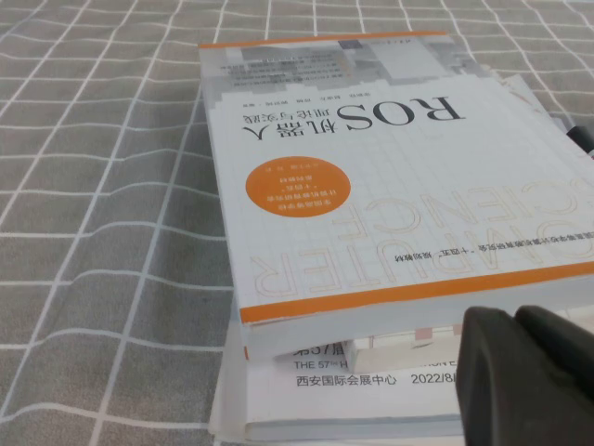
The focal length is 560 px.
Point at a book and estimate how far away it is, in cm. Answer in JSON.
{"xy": [371, 205], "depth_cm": 26.7}
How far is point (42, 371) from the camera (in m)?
0.251
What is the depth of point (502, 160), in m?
0.296
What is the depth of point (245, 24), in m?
0.564
